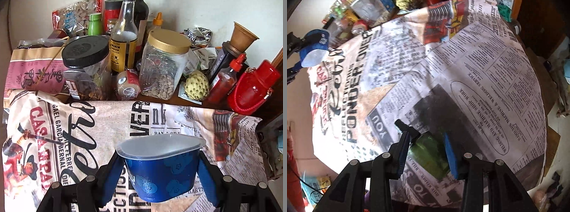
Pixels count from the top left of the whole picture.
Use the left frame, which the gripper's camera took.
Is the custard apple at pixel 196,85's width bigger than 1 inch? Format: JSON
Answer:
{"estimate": true}
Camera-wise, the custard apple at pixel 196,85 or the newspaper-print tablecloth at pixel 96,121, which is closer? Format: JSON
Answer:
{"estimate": "newspaper-print tablecloth"}
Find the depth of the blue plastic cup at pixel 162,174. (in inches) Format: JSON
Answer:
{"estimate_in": 3.5}
